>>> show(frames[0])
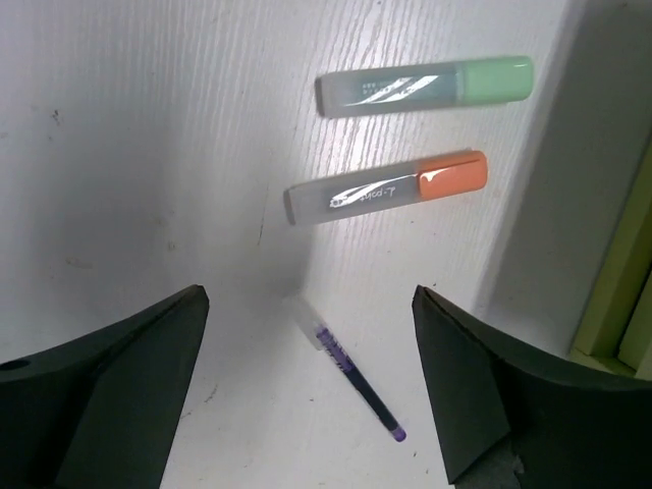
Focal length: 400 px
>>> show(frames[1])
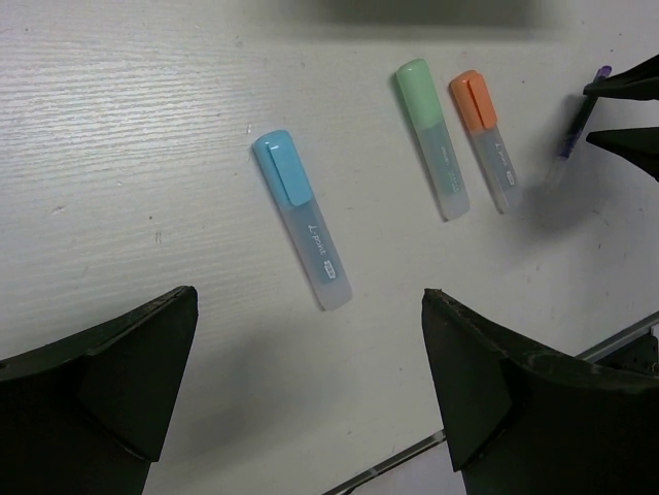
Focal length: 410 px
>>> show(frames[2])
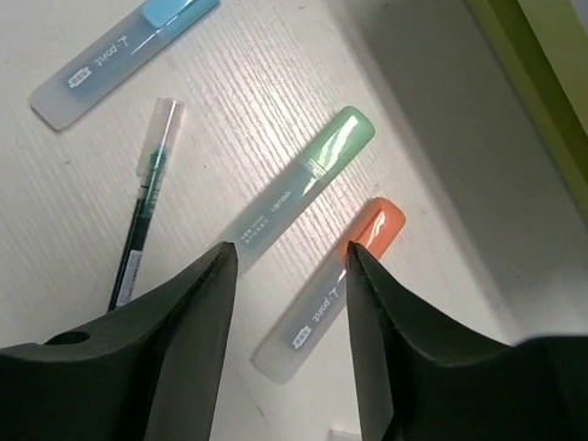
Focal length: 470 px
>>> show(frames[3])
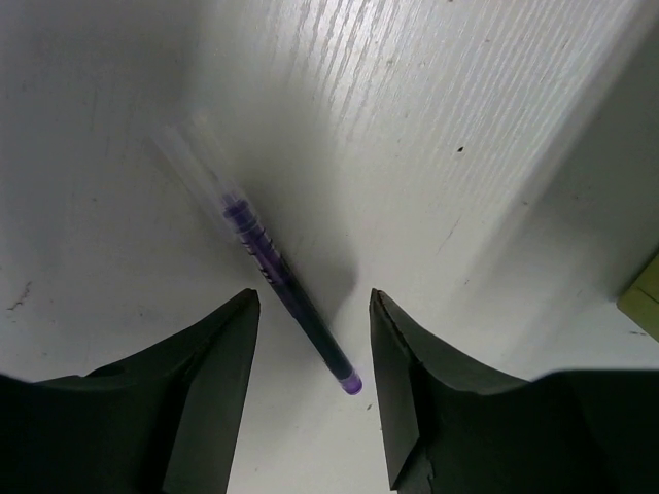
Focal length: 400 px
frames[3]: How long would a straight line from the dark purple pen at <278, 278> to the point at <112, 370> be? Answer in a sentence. The distance separating the dark purple pen at <278, 278> and the point at <112, 370> is roughly 8.0 cm.
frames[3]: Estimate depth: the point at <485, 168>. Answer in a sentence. Looking through the camera, the point at <485, 168> is about 14.7 cm away.
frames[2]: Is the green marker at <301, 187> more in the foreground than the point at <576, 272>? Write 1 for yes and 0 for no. 1
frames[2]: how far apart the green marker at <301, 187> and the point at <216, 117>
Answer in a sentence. A straight line from the green marker at <301, 187> to the point at <216, 117> would be 6.2 cm long.
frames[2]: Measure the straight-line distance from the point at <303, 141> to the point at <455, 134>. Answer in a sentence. A string stretched from the point at <303, 141> to the point at <455, 134> would measure 9.7 cm.
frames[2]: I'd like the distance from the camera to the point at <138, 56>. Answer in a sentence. The estimated depth of the point at <138, 56> from the camera is 24.9 cm.
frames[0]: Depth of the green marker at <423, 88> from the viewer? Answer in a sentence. The estimated depth of the green marker at <423, 88> from the camera is 21.2 cm.
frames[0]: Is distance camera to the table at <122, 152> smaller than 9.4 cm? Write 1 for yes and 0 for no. 0
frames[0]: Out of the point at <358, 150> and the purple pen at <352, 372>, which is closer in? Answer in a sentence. Between the point at <358, 150> and the purple pen at <352, 372>, the lens is nearest to the point at <358, 150>.
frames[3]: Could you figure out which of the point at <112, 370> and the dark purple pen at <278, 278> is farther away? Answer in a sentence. Ranking the point at <112, 370> and the dark purple pen at <278, 278> by depth, the farther comes out as the dark purple pen at <278, 278>.
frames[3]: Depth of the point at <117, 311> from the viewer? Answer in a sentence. From the lens, the point at <117, 311> is about 15.0 cm away.
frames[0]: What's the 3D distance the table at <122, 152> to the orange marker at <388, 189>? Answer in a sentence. From the table at <122, 152> to the orange marker at <388, 189> it is 14.6 cm.
